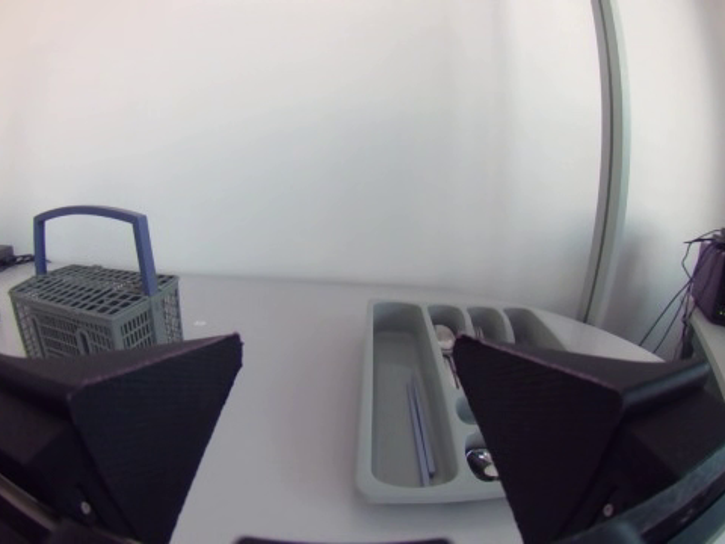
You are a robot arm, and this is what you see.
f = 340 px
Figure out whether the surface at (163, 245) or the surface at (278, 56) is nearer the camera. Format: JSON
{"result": "surface at (278, 56)"}
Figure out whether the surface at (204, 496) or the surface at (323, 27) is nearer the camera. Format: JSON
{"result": "surface at (204, 496)"}
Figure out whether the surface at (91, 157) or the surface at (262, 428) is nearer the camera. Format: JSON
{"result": "surface at (262, 428)"}
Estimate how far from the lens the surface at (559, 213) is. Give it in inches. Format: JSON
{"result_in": 31.8}
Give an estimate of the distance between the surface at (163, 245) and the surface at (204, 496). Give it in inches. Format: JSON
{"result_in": 28.4}
